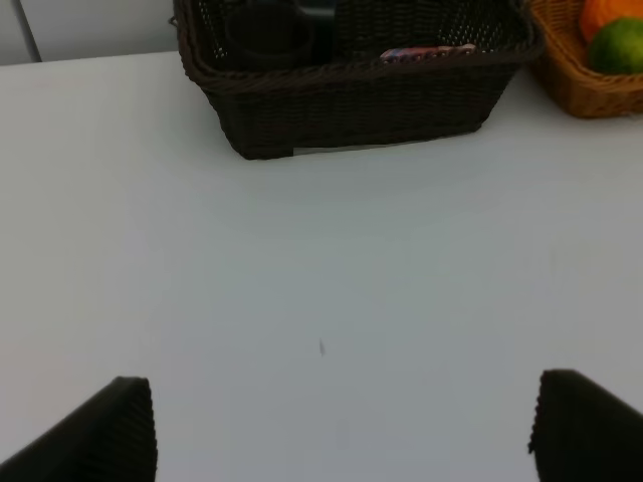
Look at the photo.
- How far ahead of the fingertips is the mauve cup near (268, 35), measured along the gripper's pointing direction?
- 17.1 inches
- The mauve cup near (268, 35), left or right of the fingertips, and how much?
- 1.9 inches left
